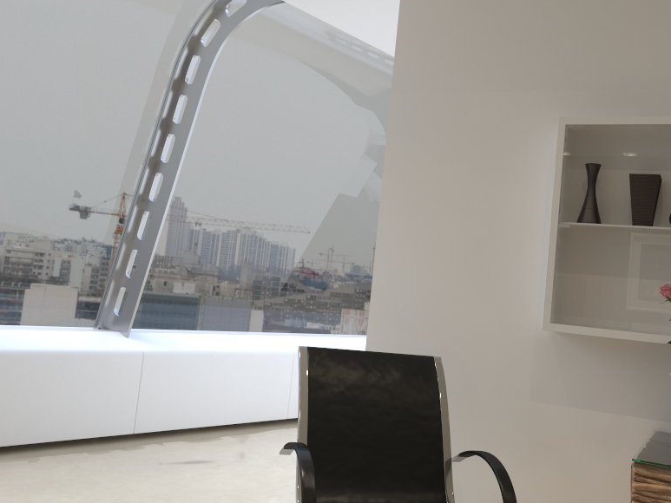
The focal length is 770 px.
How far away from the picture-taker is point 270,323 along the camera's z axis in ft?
23.6

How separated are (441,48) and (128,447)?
3.40 metres

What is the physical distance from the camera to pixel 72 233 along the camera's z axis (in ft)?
17.9

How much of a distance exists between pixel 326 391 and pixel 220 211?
136 inches

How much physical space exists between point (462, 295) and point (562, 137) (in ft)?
2.82

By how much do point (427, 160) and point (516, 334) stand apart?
0.94 meters

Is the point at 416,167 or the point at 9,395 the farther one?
the point at 9,395

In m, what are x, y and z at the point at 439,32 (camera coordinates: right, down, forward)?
(0.52, -1.09, 3.75)

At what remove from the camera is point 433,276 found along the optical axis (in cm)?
365

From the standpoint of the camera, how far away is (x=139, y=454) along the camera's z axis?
5.19 m

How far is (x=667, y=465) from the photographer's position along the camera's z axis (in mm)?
2413

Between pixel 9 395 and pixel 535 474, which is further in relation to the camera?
pixel 9 395

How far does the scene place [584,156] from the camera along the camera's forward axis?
321 cm

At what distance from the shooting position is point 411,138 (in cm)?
377

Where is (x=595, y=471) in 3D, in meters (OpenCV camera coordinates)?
(1.10, 0.93, 3.24)

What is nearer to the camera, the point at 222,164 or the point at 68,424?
the point at 68,424

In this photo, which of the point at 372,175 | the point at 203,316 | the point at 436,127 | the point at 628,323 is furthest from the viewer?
the point at 372,175

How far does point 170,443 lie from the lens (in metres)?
5.58

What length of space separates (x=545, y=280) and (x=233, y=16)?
3062 millimetres

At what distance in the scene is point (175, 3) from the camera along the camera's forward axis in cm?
526

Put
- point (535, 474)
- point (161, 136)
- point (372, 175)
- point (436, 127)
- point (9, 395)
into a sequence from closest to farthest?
point (535, 474), point (436, 127), point (9, 395), point (161, 136), point (372, 175)

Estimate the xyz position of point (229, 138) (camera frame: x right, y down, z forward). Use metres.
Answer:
(-0.84, -0.90, 6.13)

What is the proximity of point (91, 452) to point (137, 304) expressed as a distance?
3.52 ft
